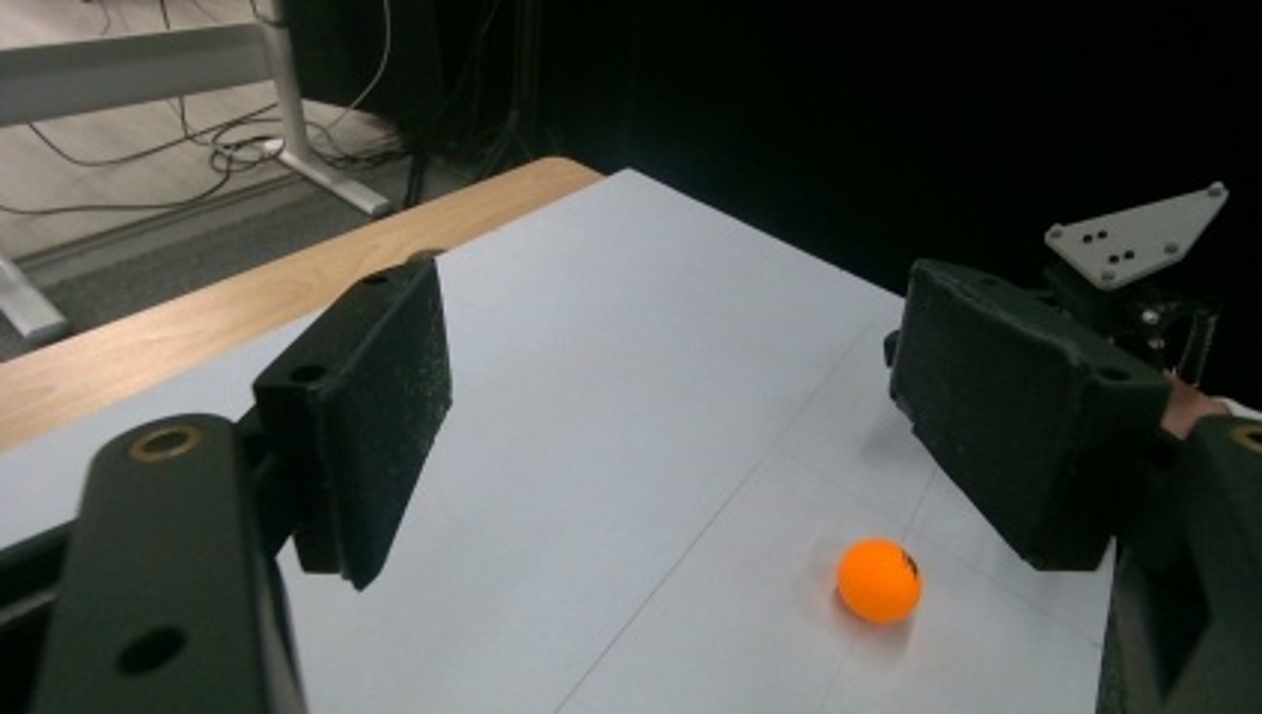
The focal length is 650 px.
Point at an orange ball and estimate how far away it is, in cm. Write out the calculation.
Location: (879, 572)
Opposite edges: (837, 581), (921, 581)
Span in pixels = 921 - 837 = 84 px
Actual span ~ 3.9 cm
Distance = focal length * actual span / span in pixels = 650 * 3.9 / 84 = 30.2 cm
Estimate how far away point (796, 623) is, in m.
0.33
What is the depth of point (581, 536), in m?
0.34
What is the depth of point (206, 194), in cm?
178.4
